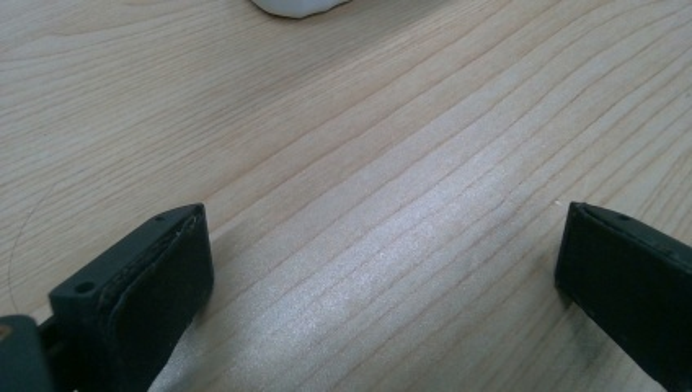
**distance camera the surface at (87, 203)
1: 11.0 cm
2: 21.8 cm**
1

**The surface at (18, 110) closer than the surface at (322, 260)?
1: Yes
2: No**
2

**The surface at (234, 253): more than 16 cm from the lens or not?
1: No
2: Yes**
1

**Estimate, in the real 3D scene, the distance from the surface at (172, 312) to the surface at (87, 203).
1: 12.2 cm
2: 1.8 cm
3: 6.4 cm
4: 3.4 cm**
3

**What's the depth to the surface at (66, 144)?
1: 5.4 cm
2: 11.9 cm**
2

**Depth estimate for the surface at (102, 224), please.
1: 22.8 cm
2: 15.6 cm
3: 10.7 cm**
3

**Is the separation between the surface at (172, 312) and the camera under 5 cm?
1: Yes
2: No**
2

